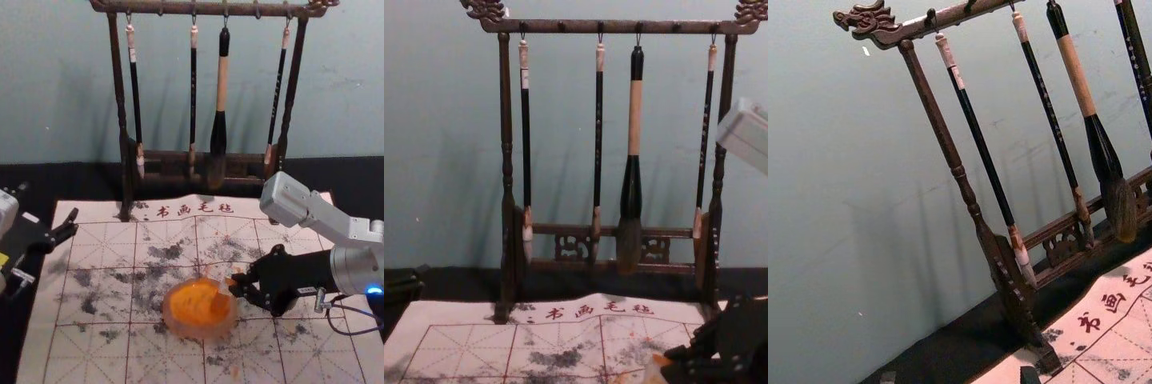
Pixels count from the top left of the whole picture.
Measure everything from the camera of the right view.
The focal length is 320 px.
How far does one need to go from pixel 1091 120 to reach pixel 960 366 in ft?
0.756

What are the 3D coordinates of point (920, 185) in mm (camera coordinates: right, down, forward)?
(-42, -7, 334)

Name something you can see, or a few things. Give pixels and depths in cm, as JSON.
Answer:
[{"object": "sheet", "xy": [1111, 321], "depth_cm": 24.1}]

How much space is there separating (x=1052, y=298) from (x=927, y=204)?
152mm

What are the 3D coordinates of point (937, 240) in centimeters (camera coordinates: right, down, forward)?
(-2.5, 5.3, 34.4)

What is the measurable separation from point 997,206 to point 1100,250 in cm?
12.3

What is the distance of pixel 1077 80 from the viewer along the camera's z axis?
0.247 meters

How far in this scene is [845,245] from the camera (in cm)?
31.3

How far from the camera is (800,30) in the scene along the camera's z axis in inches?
11.32

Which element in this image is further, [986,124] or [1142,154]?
[1142,154]

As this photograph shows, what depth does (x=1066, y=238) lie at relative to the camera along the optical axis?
0.919ft

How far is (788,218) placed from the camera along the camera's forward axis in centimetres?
29.4

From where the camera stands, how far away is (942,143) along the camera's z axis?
225 millimetres

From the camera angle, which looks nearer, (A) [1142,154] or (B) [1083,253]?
(B) [1083,253]

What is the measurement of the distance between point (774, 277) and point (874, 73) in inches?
8.66

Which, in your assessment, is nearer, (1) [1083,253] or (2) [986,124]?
(1) [1083,253]

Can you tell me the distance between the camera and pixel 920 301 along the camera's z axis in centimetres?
34.1

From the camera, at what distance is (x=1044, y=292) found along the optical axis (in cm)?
28.5
